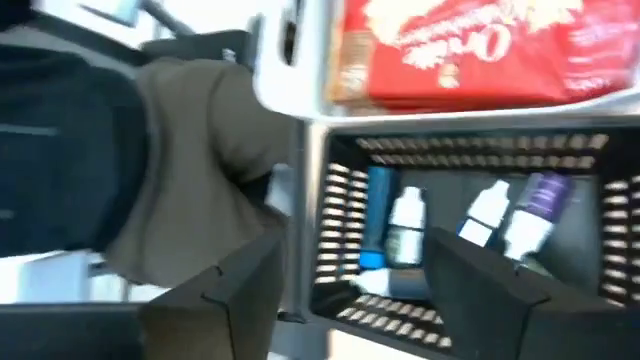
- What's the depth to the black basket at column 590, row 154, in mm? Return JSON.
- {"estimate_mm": 150}
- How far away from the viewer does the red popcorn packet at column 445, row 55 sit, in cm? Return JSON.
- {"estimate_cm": 17.7}
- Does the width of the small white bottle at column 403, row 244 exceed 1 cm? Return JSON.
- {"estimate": true}
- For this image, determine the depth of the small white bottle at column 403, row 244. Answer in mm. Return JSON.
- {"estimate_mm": 200}
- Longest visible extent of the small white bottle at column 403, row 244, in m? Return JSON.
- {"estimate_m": 0.050}
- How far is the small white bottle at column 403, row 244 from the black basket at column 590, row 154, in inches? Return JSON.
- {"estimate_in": 4.1}
